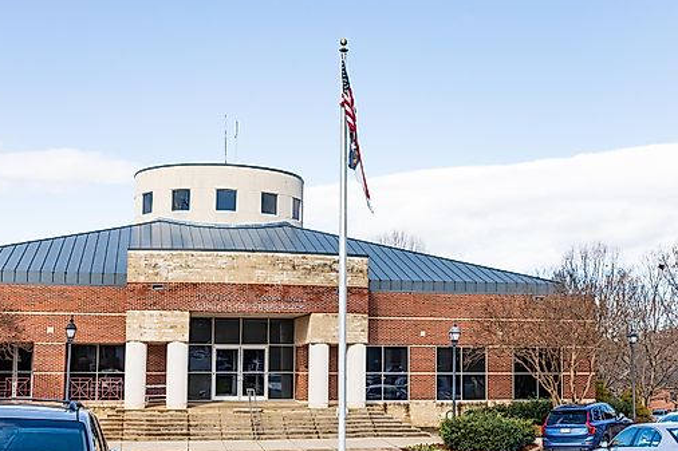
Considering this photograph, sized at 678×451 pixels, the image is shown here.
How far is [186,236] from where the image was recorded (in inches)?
1842

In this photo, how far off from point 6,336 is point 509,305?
65.3ft

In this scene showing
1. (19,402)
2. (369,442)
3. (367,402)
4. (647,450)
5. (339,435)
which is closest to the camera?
(19,402)

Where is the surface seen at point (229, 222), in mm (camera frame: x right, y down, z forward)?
(-5151, -114, 49780)

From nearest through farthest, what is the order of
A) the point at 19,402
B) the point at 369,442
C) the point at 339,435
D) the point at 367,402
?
the point at 19,402
the point at 339,435
the point at 369,442
the point at 367,402

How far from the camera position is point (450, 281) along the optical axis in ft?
146

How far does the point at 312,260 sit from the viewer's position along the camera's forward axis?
41380 mm

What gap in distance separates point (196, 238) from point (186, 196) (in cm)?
432

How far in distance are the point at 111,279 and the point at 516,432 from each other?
730 inches

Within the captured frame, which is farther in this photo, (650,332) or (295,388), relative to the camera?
(650,332)

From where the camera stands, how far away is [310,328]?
41.4 meters

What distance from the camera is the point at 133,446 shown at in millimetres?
33868

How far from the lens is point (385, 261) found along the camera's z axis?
47397 mm

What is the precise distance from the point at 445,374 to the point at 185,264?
1194 cm

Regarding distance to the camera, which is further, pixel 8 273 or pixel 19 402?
pixel 8 273

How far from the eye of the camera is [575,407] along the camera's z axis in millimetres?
29062

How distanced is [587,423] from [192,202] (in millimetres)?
26199

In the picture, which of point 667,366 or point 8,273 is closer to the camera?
point 8,273

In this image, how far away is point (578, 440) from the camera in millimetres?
28133

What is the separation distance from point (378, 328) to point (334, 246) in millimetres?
4748

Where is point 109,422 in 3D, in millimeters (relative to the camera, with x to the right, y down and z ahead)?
(-8191, 7040, 37530)

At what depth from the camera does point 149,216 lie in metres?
50.6

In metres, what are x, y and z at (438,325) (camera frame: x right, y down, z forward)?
(4.22, 4.25, 43.89)
